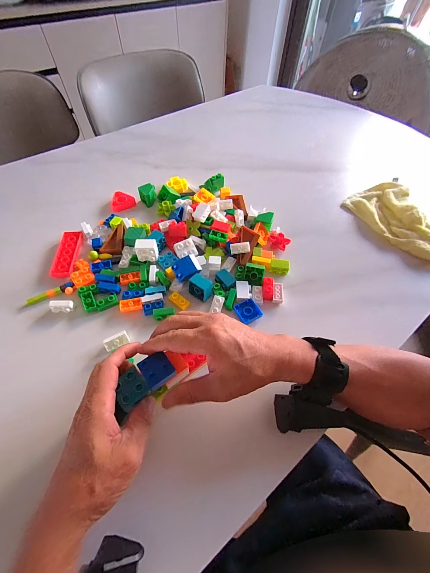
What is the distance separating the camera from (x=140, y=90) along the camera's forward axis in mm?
950

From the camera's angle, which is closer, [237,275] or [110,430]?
[110,430]

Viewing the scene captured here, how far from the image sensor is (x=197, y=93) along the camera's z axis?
103.2 centimetres

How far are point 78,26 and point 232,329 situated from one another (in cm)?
205.6

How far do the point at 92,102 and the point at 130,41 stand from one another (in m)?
1.16

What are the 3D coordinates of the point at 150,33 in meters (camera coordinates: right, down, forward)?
(-0.406, -1.605, 1.619)

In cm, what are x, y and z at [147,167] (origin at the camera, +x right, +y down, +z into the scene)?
(-16.2, -28.7, 61.2)

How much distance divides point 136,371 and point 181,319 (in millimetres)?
72

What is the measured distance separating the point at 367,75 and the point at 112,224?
3.358 feet

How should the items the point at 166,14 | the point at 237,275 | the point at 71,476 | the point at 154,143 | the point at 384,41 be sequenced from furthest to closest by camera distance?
the point at 166,14 > the point at 384,41 > the point at 154,143 > the point at 237,275 > the point at 71,476

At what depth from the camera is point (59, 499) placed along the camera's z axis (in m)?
0.20

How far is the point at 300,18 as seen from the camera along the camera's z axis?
2.00 m

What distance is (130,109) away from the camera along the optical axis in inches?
37.33

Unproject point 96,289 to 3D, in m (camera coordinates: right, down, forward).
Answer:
(-0.184, 0.005, 0.398)

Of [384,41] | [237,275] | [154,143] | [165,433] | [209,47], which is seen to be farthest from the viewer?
[209,47]

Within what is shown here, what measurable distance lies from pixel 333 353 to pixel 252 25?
9.176 ft

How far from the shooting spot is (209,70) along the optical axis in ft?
6.96

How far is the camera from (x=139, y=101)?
0.95m

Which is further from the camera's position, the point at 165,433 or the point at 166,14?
the point at 166,14

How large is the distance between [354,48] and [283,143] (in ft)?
1.81

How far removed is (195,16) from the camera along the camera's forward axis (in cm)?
180.3

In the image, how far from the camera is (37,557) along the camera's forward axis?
0.617 feet

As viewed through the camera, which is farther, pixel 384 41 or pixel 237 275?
pixel 384 41
